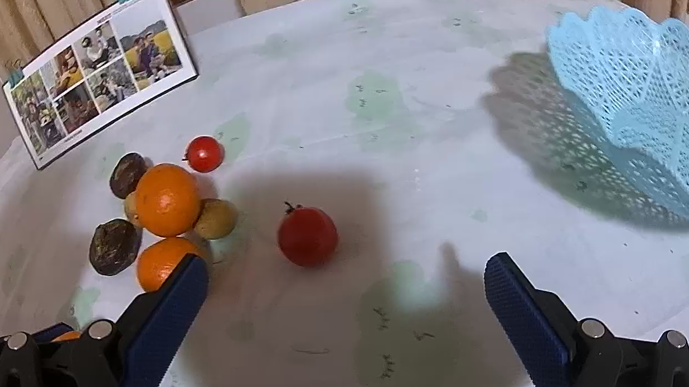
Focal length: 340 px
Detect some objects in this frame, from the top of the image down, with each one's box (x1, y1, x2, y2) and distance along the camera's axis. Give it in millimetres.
red cherry tomato: [184, 136, 224, 173]; 233 mm
small brown fruit: [110, 153, 148, 199]; 234 mm
orange fruit: [135, 164, 201, 237]; 155 mm
small brown fruit: [124, 191, 142, 228]; 199 mm
small brown fruit: [195, 199, 238, 239]; 179 mm
red cherry tomato: [278, 204, 338, 267]; 152 mm
small brown fruit: [89, 219, 141, 276]; 180 mm
orange fruit: [137, 237, 208, 292]; 146 mm

